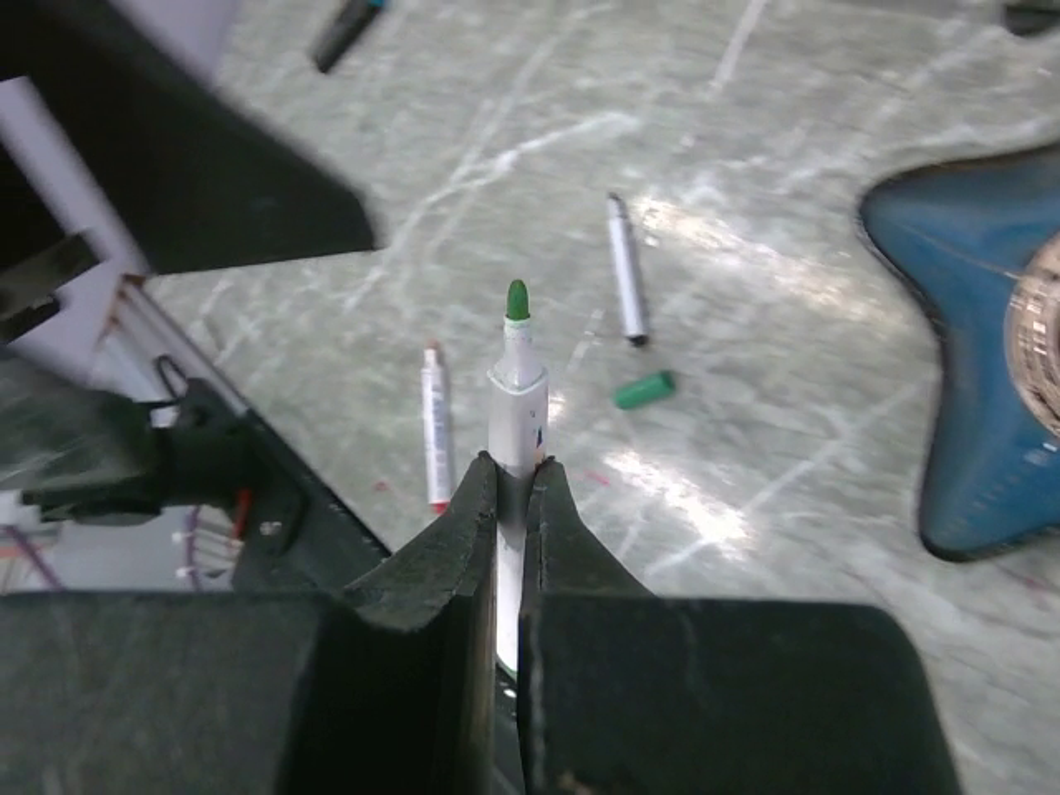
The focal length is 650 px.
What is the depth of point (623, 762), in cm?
2.9
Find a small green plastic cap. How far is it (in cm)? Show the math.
Position in the image: (653, 388)
Endpoints: (615, 402), (672, 380)
Span in pixels = √((672 - 615)² + (402 - 380)²) = 61 px
Real span ≈ 3.3 cm
Distance from the camera = focal length · real span / span in pixels = 650 · 3.3 / 61 = 35.2 cm
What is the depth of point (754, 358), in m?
0.315
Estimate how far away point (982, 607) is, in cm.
25.7
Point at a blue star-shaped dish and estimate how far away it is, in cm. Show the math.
Position in the image: (963, 227)
Endpoints: (956, 163), (1021, 542)
Span in pixels = √((1021 - 956)² + (542 - 163)²) = 385 px
Real span ≈ 14.0 cm
Distance from the camera = focal length · real span / span in pixels = 650 · 14.0 / 385 = 23.6 cm
